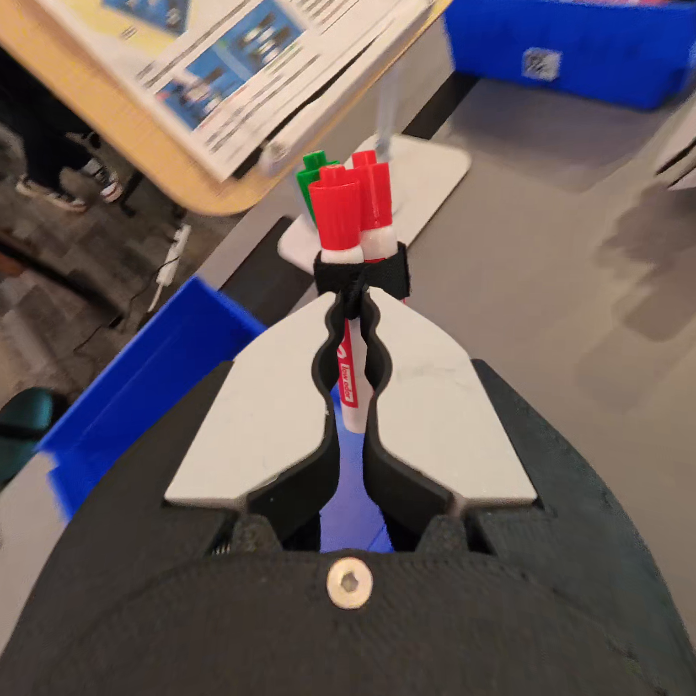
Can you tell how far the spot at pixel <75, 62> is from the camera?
9.9 in

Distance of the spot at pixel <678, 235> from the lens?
12.7 in

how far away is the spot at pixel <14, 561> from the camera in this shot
17.1 in

